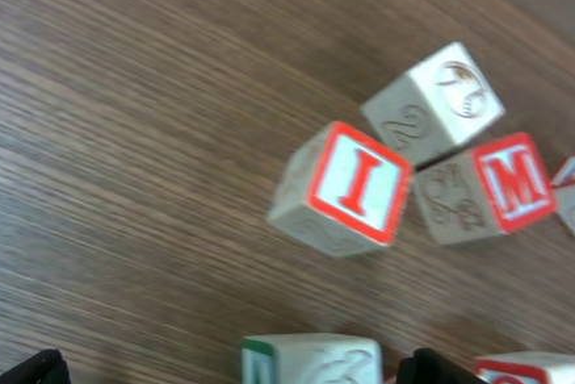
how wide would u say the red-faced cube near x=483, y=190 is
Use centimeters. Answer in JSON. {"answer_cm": 2.9}
